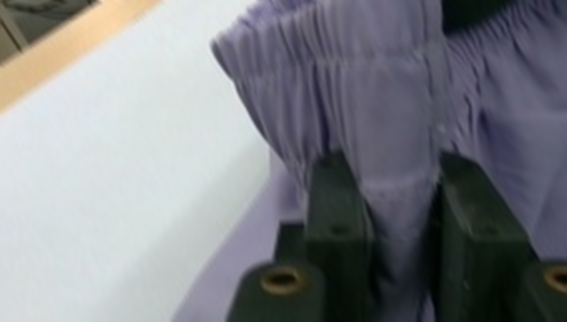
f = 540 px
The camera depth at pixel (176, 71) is 35 centimetres.
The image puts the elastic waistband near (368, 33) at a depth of 8 centimetres.
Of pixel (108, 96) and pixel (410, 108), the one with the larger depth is pixel (108, 96).
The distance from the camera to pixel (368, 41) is 8 centimetres.
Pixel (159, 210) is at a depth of 27 centimetres.
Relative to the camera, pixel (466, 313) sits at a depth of 8 centimetres.
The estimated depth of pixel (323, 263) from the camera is 8 centimetres.
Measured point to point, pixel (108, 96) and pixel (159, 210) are 11 centimetres apart.
